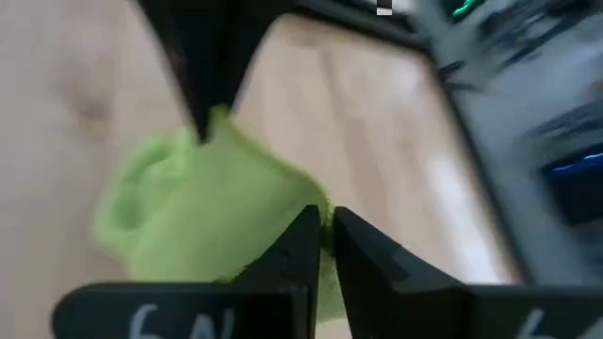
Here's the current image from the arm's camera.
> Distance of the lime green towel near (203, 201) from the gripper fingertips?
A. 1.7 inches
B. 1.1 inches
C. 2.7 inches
C
